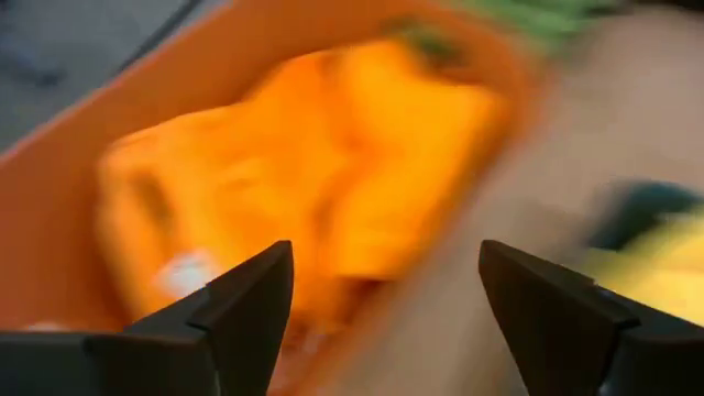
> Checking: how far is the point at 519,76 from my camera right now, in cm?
around 22 centimetres
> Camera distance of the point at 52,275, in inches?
around 7 inches
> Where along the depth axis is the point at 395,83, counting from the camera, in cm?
around 23 centimetres
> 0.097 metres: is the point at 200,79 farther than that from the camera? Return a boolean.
true
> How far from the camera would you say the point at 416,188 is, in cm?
around 21 centimetres
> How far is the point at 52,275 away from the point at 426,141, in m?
around 0.21 metres
